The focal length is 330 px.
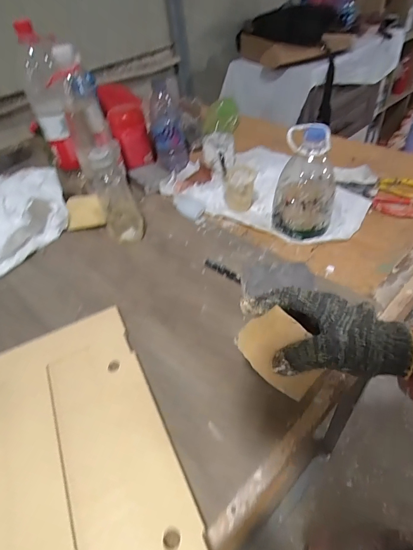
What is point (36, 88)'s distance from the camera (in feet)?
2.181

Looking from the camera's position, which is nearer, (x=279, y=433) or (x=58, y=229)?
(x=279, y=433)

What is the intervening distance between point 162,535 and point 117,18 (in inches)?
60.34

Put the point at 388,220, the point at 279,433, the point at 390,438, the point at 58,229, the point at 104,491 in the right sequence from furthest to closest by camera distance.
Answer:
1. the point at 390,438
2. the point at 58,229
3. the point at 388,220
4. the point at 279,433
5. the point at 104,491

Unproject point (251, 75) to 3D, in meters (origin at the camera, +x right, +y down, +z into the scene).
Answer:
(0.177, -0.792, 1.304)

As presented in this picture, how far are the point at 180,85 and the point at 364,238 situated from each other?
1.162 metres

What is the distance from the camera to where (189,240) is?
0.591 metres

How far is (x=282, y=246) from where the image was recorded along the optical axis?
56.1cm

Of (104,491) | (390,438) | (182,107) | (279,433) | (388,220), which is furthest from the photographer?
(390,438)

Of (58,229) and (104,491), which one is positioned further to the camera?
(58,229)

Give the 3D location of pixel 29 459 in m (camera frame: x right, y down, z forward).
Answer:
(-0.182, 0.189, 0.339)

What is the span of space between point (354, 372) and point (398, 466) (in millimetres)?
993

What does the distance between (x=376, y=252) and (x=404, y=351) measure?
27.7 cm

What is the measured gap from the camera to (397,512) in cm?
95.0

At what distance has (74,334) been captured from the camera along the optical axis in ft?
1.478

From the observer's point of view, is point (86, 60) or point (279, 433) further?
point (86, 60)

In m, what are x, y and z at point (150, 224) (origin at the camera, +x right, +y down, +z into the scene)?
(-0.112, -0.099, 0.652)

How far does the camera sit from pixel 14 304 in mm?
515

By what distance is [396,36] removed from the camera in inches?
56.21

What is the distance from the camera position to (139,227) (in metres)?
0.604

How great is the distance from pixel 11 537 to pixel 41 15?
5.334ft

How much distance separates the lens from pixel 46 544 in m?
0.287

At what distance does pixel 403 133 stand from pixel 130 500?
2.330m
